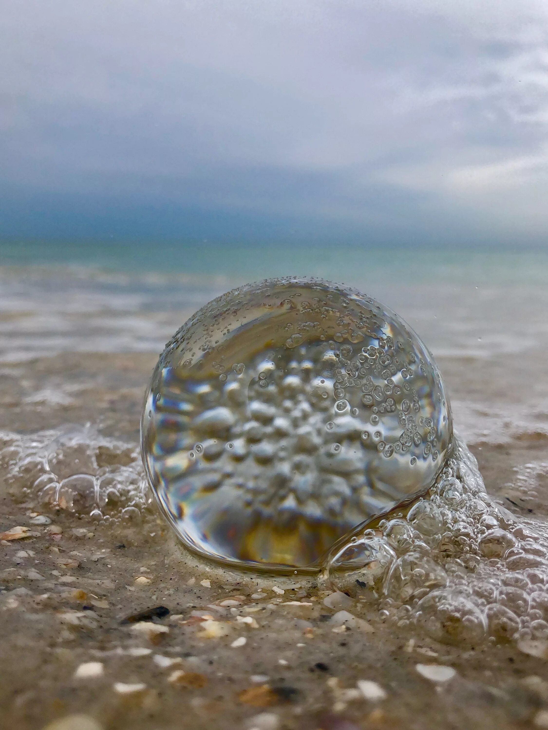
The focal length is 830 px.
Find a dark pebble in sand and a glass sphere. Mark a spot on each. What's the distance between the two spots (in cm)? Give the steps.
Dark pebble in sand: at (147, 615), depth ≈ 19.2 cm
Glass sphere: at (291, 421), depth ≈ 21.0 cm
Gap across the image ≈ 5.5 cm
Depth gap = 21.0 − 19.2 = 1.8 cm
Straight-line distance = √(gap across the image² + depth gap²) = √(5.5² + 1.8²) = 5.8 cm
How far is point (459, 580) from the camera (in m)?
0.203
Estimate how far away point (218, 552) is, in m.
0.217
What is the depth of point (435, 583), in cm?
20.2
